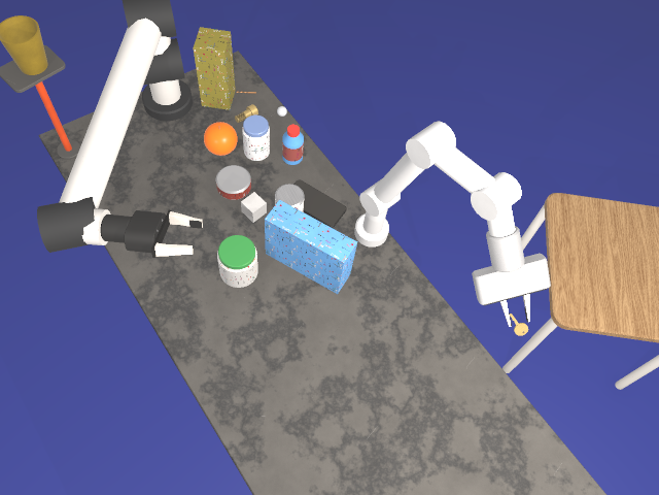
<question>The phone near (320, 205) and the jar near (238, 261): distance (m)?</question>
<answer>roughly 0.29m</answer>
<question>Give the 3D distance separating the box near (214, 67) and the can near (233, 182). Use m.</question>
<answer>Roughly 0.29m.</answer>
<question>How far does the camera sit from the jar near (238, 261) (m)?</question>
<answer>It's 1.35m away.</answer>
